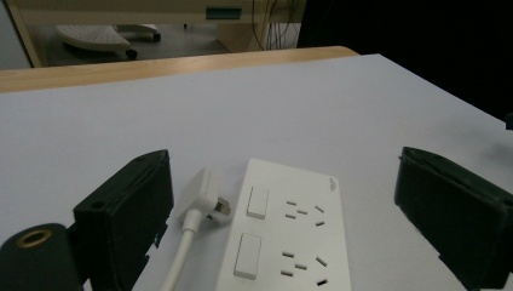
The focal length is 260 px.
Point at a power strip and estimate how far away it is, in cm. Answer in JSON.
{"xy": [286, 254], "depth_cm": 17.8}
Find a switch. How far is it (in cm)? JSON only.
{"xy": [246, 263], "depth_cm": 16.5}
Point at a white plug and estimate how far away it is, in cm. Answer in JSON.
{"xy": [200, 203], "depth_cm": 18.6}
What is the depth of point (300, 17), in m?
1.689
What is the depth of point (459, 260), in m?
0.070
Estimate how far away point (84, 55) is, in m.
1.564
